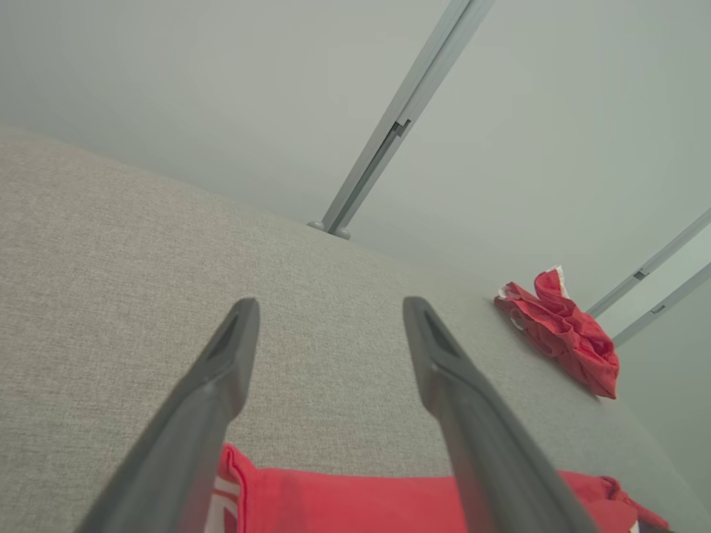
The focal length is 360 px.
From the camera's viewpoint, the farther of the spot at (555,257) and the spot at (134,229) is the spot at (555,257).
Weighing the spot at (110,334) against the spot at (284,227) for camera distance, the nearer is the spot at (110,334).
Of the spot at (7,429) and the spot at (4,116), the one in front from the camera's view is the spot at (7,429).
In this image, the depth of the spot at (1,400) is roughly 15.4 centimetres.
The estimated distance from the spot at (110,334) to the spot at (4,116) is 56.9 centimetres.
